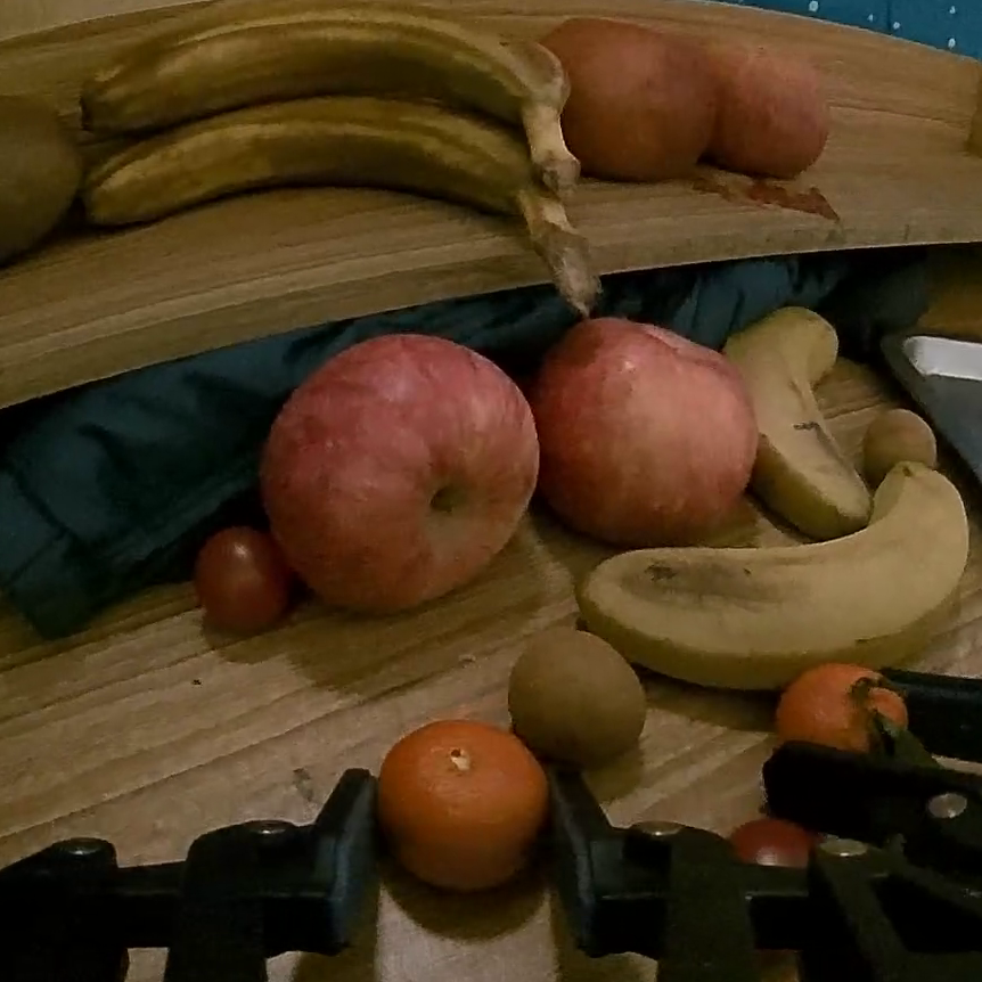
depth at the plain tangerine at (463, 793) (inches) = 5.7
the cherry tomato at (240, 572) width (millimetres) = 24
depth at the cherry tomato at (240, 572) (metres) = 0.196
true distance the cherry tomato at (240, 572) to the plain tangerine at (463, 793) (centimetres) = 8.3
